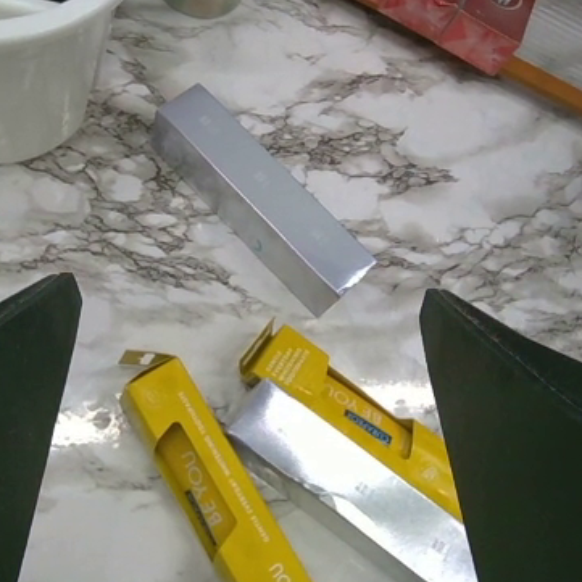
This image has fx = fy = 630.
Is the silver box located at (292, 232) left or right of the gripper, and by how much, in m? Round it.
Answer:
0.02 m right
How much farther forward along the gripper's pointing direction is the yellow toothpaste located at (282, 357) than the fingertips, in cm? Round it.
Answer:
10 cm
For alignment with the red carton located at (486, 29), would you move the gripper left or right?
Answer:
Right
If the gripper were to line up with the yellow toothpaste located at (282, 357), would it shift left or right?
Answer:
Right
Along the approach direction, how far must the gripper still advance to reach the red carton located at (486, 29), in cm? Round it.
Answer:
35 cm
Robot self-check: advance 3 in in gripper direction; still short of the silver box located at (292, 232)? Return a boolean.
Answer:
True
